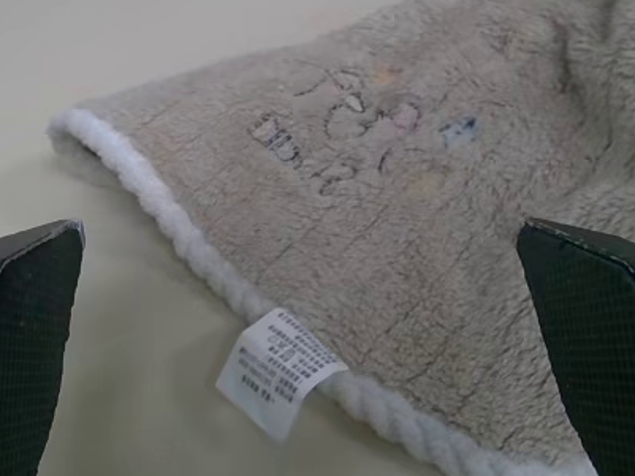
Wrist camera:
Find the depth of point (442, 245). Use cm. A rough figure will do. 16
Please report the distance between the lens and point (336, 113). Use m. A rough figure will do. 0.20
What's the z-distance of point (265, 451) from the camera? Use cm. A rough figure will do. 15
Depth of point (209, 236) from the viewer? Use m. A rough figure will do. 0.18
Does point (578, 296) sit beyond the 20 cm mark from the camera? No
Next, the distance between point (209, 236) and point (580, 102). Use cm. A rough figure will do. 11
